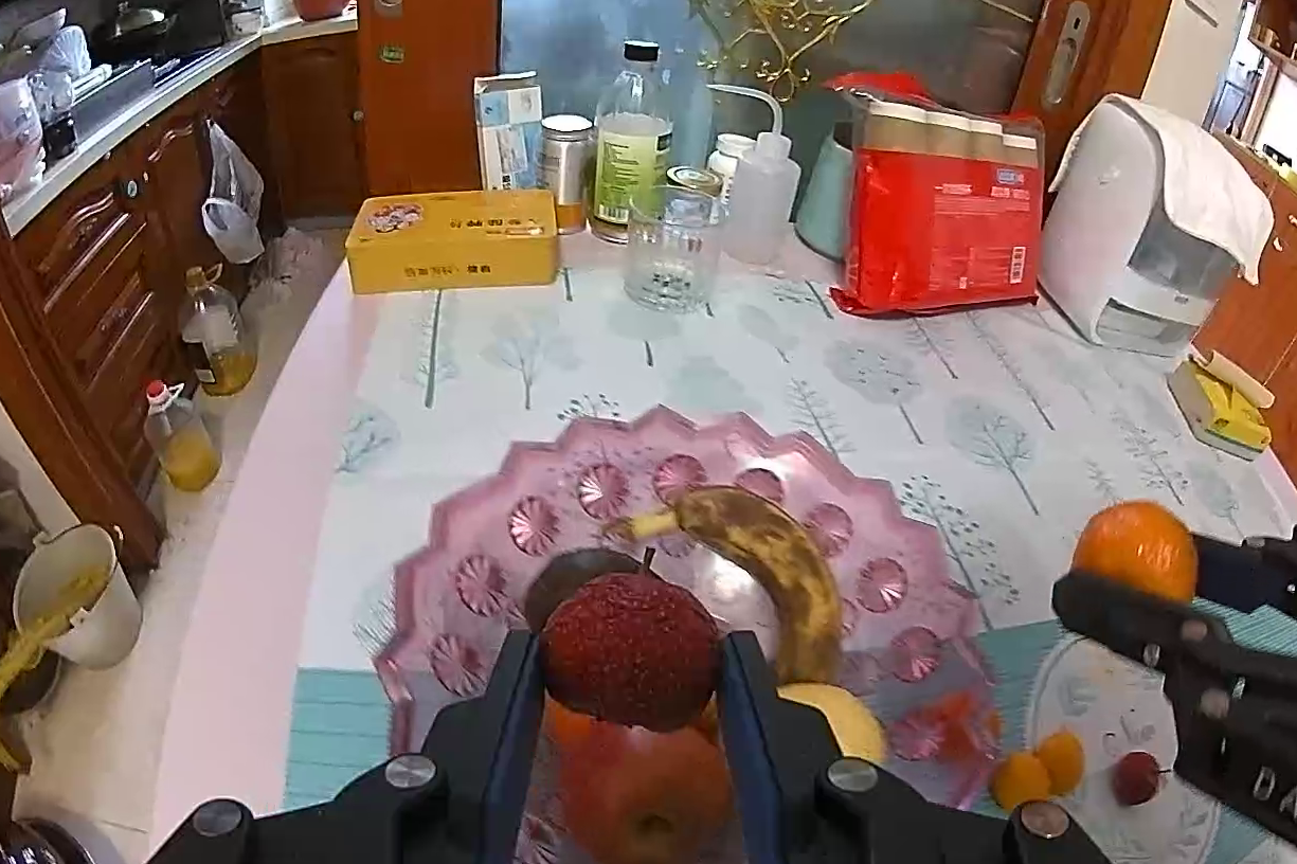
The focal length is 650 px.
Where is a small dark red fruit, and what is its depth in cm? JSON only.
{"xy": [632, 650], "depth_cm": 11.2}
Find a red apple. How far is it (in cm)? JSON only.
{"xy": [644, 794], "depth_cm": 21.4}
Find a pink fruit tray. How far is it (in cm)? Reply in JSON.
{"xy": [915, 665], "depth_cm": 29.2}
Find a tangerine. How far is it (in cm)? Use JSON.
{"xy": [1138, 545], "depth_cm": 13.5}
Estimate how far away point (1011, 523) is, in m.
0.42
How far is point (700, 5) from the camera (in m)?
0.54
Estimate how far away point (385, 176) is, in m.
0.64
